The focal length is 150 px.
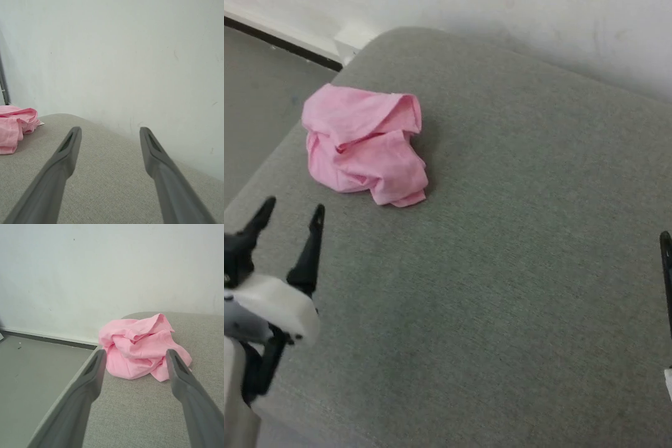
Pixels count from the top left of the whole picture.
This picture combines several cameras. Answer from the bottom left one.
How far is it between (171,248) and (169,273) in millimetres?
82

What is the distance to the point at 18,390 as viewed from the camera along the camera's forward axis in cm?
90.5

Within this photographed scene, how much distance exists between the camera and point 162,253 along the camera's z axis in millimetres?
488

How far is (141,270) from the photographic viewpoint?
56.0 cm

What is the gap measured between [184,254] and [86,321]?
1.954 ft

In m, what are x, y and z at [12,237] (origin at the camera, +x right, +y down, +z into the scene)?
(-0.443, -0.443, 0.752)

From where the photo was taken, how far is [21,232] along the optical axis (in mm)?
709

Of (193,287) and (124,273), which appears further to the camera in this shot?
(124,273)

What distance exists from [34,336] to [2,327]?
31.5 centimetres

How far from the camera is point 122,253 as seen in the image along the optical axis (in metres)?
0.555

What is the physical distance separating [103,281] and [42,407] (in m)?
0.632

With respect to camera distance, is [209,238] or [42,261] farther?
[42,261]

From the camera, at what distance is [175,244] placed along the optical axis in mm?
451

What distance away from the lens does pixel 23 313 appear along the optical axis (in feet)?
3.702

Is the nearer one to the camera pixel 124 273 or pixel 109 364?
pixel 109 364

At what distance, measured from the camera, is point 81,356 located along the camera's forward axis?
3.263ft

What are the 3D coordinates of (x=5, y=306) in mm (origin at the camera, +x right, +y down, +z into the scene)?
(-708, -202, 1173)
